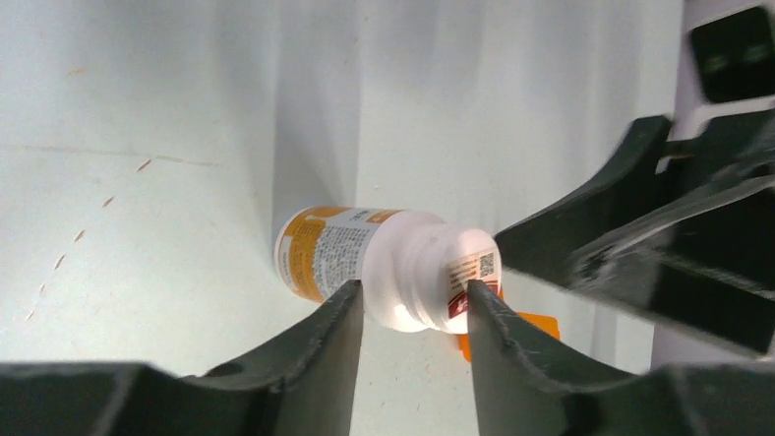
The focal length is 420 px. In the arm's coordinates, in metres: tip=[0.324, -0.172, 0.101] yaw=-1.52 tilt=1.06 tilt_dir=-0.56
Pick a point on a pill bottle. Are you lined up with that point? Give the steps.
Pill bottle: pixel (412, 255)
Where the gripper would land if it went straight down: (415, 290)
Gap right in the image ≈ 0.001 m
Gap up in the image ≈ 0.013 m
Image right, in the arm's axes = (cos(yaw), sin(yaw)) = (cos(-1.52), sin(-1.52)) = (0.051, -0.999)
Image up, in the arm's axes = (-sin(yaw), cos(yaw)) = (0.999, 0.051)
Move = gap right × image right + gap up × image up = 0.001 × (0.051, -0.999) + 0.013 × (0.999, 0.051) = (0.013, 0.000) m
Goal = tip + move = (0.324, -0.172) + (0.013, 0.000) = (0.337, -0.172) m
Length of the move = √(0.013² + 0.000²) = 0.013 m
Lined up (within 0.02 m)? 0.013 < 0.02, so yes
